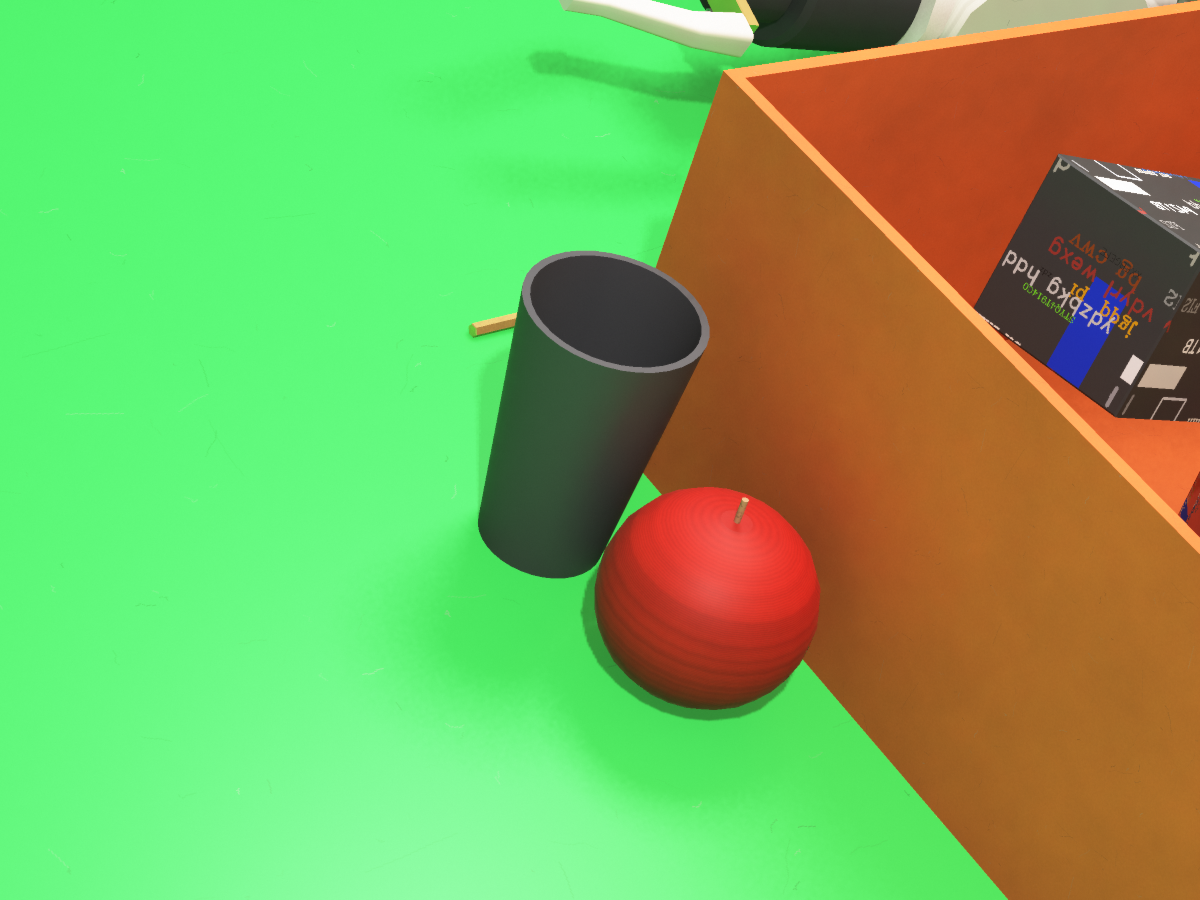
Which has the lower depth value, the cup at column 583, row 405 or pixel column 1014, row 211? The cup at column 583, row 405
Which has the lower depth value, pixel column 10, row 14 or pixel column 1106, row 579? Pixel column 1106, row 579
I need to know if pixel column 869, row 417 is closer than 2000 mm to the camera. Yes
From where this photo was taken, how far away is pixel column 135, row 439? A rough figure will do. 1187 mm
